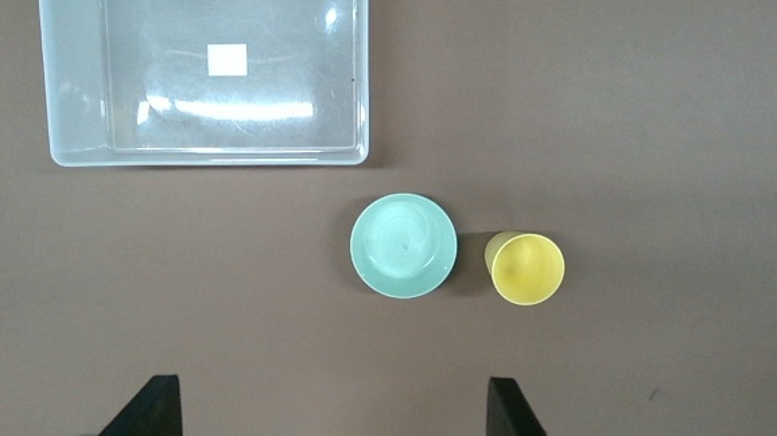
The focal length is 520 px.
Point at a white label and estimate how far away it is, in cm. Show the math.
Pixel: (225, 58)
Edges: (208, 60), (247, 60)
Span in the image = 247 - 208 = 39 px
Actual span ≈ 4.5 cm
Depth = focal length × actual span / span in the image = 520 × 4.5 / 39 = 60.0 cm
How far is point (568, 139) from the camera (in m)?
0.609
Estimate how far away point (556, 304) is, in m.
0.635
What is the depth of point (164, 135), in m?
0.613
